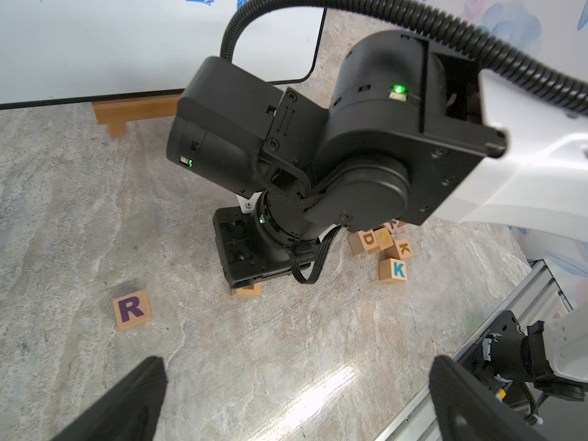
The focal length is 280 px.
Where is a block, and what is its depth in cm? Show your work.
Location: (132, 306)
Edge pixels: (127, 295), (137, 325)
Size in pixels = sqrt((137 - 127)^2 + (325 - 295)^2) = 32 px
Real size ≈ 3.0 cm
Depth = focal length * real size / size in pixels = 280 * 3.0 / 32 = 26.2 cm
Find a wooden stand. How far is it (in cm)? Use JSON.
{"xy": [146, 107], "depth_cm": 32.6}
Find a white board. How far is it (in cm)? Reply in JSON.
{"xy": [30, 30], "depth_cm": 24.8}
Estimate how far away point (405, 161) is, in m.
0.116
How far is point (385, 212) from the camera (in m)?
0.130
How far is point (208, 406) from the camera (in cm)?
29.9
